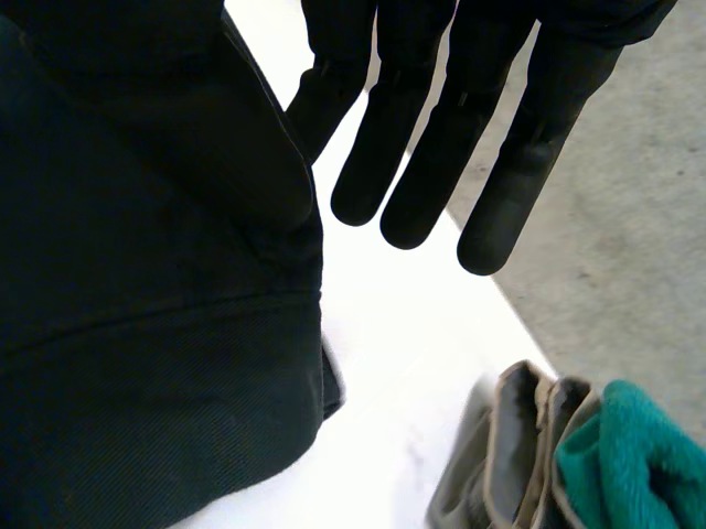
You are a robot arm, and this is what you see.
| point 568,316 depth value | 24 in. |
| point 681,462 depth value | 8 in. |
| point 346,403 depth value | 12 in. |
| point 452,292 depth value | 20 in. |
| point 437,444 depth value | 13 in. |
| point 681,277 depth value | 21 in. |
